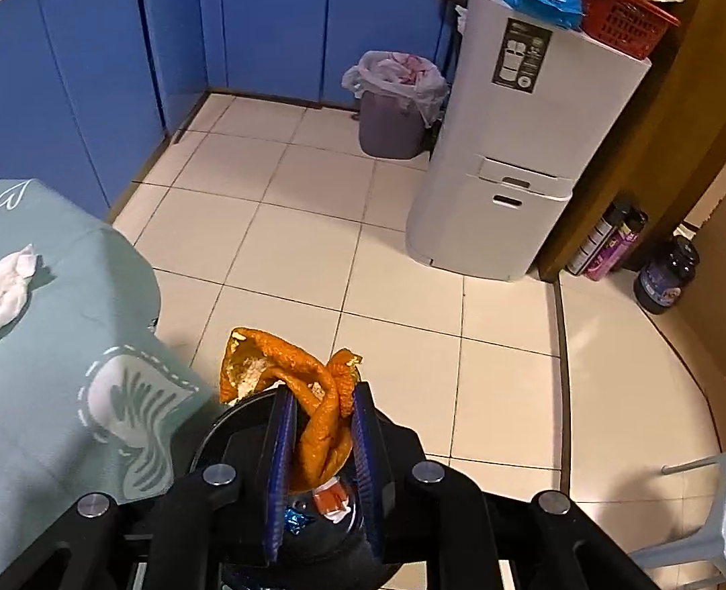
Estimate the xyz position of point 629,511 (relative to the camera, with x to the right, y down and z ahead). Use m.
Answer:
(0.669, 0.525, 0.754)

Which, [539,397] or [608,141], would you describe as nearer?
[608,141]

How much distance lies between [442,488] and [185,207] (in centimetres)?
119.8

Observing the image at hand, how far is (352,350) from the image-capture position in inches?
37.06

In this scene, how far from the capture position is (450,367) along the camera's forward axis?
0.950 metres

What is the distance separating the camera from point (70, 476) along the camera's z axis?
18.9 cm

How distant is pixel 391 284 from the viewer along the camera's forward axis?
105.6 centimetres

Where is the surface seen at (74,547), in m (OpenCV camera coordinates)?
(-0.047, 0.043, 0.047)

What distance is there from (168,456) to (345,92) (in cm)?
138.8

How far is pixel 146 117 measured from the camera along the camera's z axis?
1061 mm

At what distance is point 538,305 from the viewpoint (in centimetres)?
109.1

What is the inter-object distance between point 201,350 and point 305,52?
1.066m

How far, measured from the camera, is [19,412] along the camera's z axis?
0.202 meters

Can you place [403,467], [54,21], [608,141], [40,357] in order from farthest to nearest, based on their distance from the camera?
[608,141], [54,21], [40,357], [403,467]

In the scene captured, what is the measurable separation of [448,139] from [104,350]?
0.799 metres

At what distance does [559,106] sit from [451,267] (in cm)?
54.0

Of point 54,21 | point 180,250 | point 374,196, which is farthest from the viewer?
point 374,196

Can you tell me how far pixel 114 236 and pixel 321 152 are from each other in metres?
1.086

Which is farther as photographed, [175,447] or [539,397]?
[539,397]

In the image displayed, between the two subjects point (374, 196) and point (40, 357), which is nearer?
point (40, 357)

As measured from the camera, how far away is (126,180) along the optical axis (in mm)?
1058

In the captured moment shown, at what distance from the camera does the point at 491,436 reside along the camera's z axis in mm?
866

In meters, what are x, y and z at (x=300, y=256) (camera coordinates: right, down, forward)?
(-0.162, -0.101, 1.065)
